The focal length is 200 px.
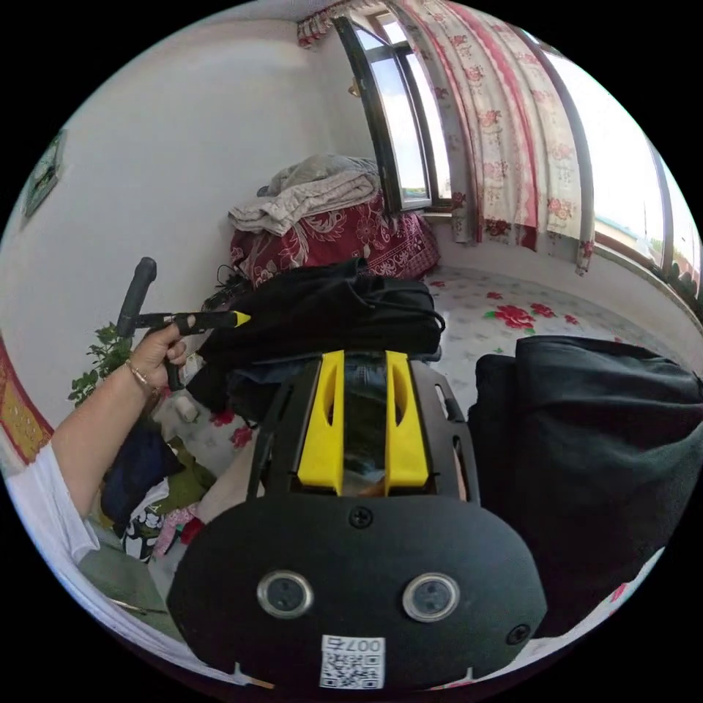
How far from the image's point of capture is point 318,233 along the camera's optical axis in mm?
747

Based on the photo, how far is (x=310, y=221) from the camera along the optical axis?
712 mm

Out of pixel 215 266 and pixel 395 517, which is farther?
pixel 215 266

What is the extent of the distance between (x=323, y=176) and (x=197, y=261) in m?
0.764

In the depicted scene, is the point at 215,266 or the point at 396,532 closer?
the point at 396,532

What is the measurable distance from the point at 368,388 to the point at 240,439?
1.546 feet

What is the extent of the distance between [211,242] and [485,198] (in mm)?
1452

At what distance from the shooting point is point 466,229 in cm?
90.7

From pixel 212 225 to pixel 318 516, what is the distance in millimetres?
1260

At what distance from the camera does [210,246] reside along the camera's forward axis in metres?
0.822

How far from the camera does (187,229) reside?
2.293 feet

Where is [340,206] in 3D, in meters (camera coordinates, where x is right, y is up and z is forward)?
(-0.054, 0.646, 0.736)

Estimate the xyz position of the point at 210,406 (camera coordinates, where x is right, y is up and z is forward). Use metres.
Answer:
(-0.539, -0.182, 0.653)

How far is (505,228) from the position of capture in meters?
0.780

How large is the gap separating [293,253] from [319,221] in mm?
182

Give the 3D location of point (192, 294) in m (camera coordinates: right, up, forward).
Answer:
(-0.832, 0.327, 0.845)

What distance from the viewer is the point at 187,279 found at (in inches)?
31.41

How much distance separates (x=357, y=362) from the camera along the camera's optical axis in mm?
294

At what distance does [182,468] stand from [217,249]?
1022mm

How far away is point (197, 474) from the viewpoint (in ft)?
1.288
